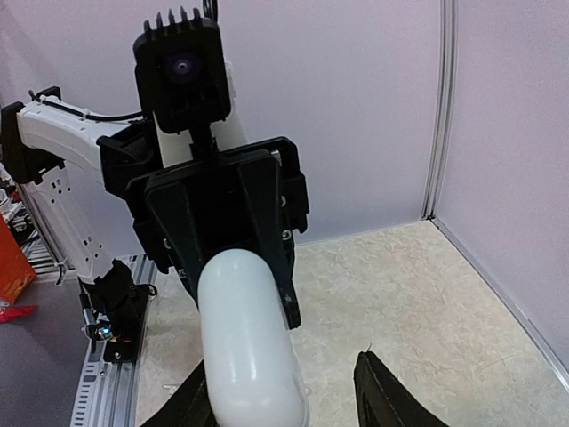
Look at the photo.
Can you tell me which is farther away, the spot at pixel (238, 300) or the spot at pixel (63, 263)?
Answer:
the spot at pixel (63, 263)
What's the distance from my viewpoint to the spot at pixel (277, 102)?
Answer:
approximately 58.3 cm
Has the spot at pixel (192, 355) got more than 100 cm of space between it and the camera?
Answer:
no
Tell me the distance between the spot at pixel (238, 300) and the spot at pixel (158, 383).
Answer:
approximately 46.9 cm
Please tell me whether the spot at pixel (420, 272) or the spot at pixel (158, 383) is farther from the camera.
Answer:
the spot at pixel (420, 272)
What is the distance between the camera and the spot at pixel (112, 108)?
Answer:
approximately 51.8 cm
